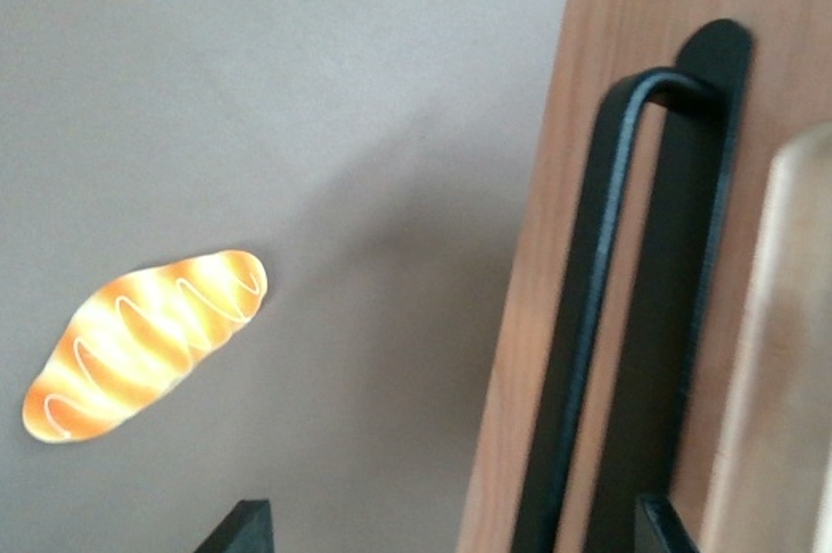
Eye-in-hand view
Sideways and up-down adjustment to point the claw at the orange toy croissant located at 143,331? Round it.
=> Shift it 17 centimeters left and 0 centimeters up.
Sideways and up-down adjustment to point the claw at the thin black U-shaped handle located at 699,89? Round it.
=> Shift it 7 centimeters right and 10 centimeters up.
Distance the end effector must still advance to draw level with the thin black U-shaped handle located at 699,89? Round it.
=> Roughly 3 centimeters ahead of the tips.
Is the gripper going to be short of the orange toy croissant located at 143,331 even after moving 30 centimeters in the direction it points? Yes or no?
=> No.
